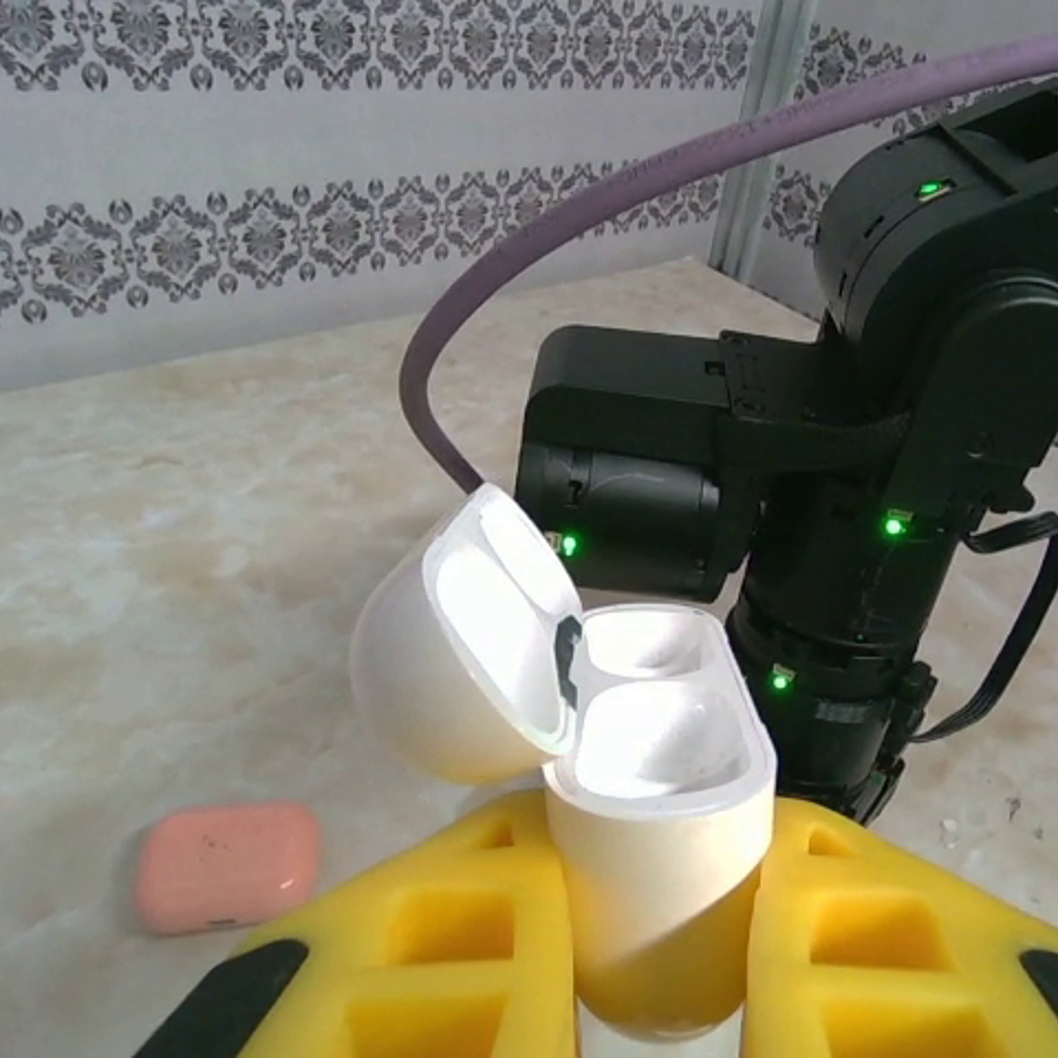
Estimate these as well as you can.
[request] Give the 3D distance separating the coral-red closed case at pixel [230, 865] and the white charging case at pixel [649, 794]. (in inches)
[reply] 11.3 inches.
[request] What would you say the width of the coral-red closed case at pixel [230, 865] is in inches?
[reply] 1.7 inches.
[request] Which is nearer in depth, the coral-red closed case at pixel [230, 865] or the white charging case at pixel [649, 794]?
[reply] The white charging case.
